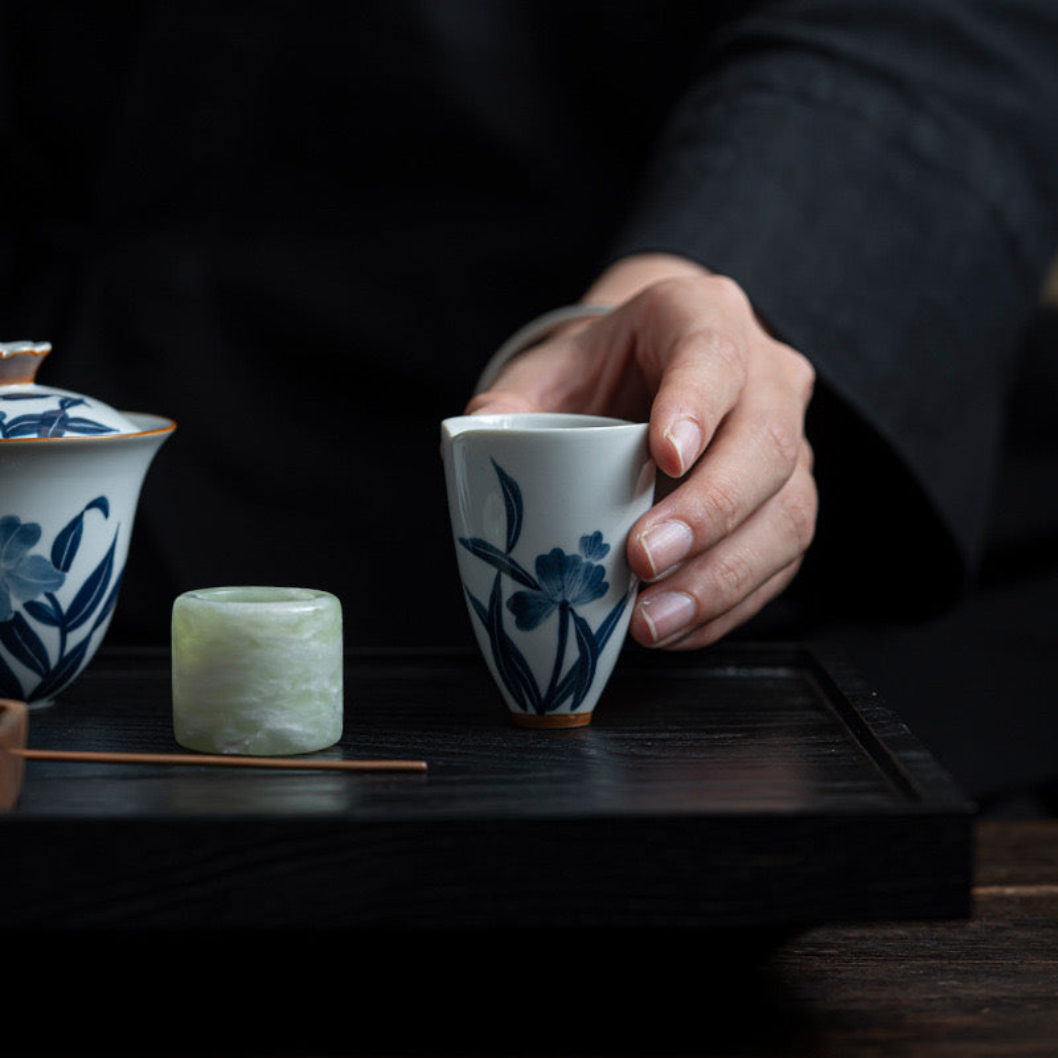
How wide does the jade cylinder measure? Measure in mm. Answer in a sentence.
The jade cylinder is approximately 38 millimeters in width.
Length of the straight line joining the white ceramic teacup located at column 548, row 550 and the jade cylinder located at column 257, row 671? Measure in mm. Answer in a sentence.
A straight line from the white ceramic teacup located at column 548, row 550 to the jade cylinder located at column 257, row 671 would be 74 millimeters long.
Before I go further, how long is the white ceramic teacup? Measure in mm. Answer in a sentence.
The maximum extent of the white ceramic teacup is roughly 74 millimeters.
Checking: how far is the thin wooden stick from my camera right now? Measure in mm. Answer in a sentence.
Looking through the camera, the thin wooden stick is about 504 millimeters away.
